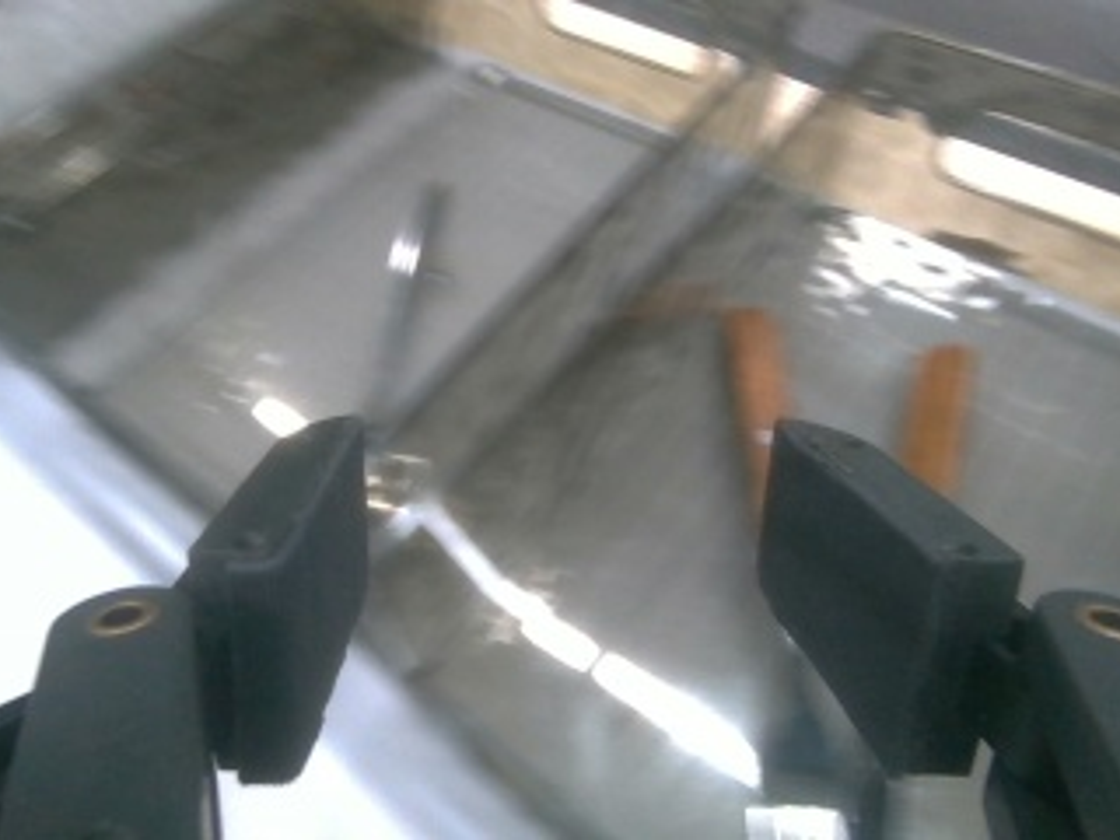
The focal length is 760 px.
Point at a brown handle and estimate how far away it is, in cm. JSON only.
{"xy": [946, 362], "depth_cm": 26.2}
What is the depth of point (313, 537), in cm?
7.7
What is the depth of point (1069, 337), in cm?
27.2
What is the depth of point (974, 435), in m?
0.254
